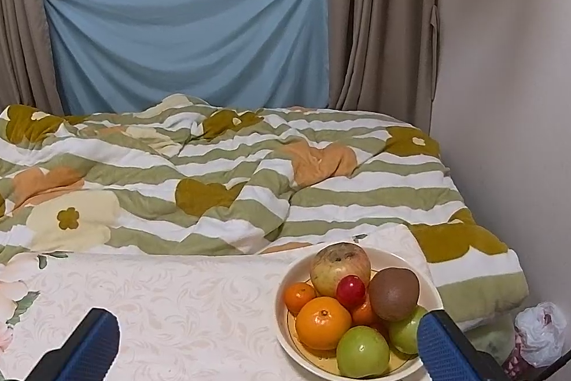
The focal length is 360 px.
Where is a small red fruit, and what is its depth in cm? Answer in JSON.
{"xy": [350, 292], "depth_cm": 34.9}
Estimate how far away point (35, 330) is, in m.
0.383
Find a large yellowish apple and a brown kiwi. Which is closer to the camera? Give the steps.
Large yellowish apple: pixel (340, 260), depth ≈ 38.5 cm
Brown kiwi: pixel (395, 286), depth ≈ 32.8 cm
Comparison: 32.8 < 38.5
Answer: brown kiwi
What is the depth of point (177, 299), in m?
0.432
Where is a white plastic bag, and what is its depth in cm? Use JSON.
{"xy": [540, 325], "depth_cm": 61.1}
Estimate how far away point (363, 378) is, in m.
0.309
